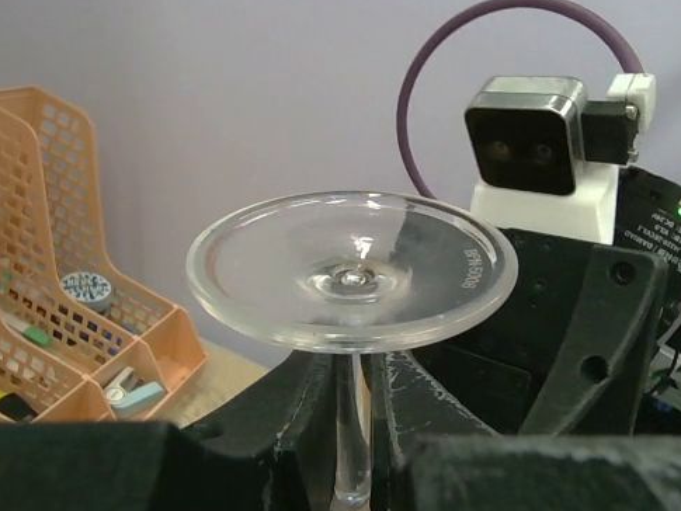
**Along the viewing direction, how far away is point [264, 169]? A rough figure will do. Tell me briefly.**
76 cm from the camera.

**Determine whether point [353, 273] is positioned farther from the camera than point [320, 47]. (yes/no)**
no

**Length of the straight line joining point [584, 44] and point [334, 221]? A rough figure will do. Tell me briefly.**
Close to 62 cm.

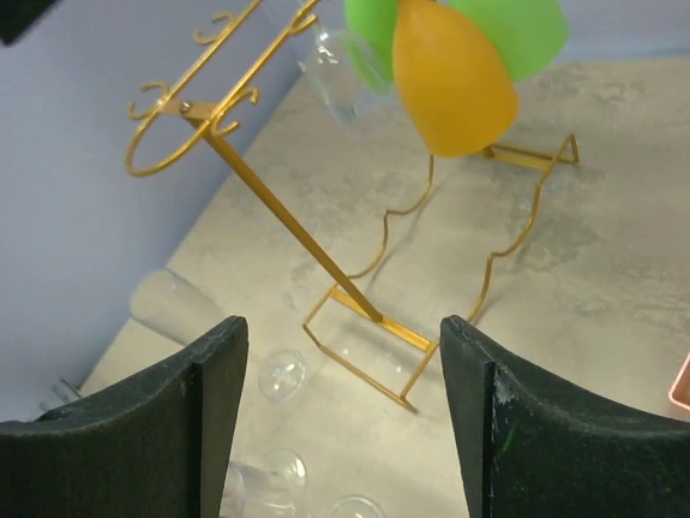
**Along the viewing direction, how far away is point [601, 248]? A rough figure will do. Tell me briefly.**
47 cm from the camera.

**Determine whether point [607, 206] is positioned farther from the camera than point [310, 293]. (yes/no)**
no

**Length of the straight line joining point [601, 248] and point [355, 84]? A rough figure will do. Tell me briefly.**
Close to 29 cm.

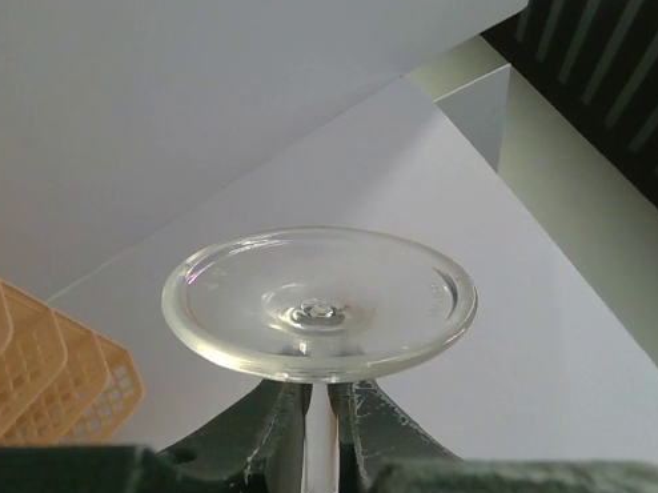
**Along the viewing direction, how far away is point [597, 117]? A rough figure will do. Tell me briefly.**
216 cm from the camera.

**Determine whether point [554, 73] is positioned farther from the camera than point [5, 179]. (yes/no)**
yes

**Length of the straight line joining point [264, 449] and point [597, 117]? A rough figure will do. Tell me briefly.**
Close to 245 cm.

